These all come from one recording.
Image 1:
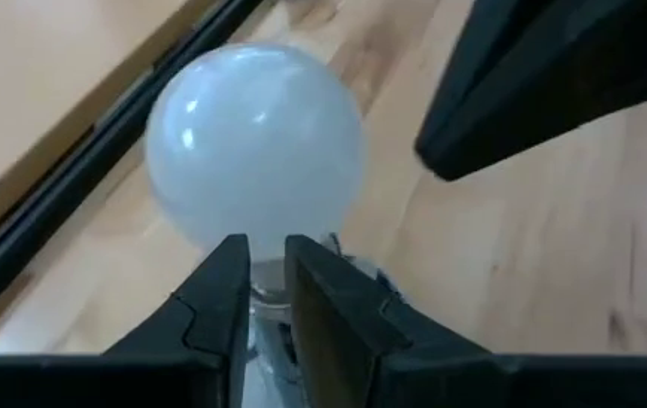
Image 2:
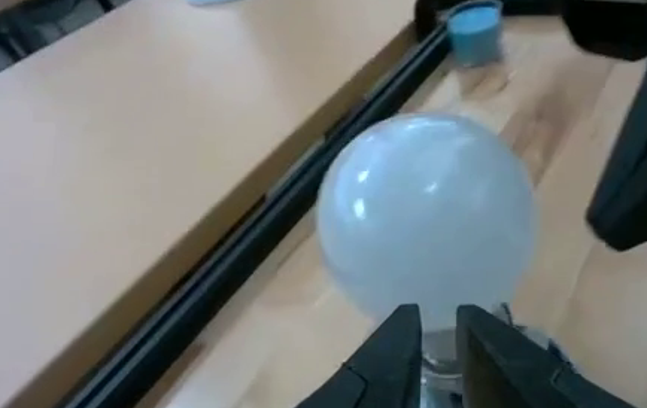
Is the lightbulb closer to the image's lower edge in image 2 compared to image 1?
yes
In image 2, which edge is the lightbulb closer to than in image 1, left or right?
right
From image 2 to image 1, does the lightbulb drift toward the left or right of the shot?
left
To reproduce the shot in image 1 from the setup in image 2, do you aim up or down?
down
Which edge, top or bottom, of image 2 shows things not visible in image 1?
top
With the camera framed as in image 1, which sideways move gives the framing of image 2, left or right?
left
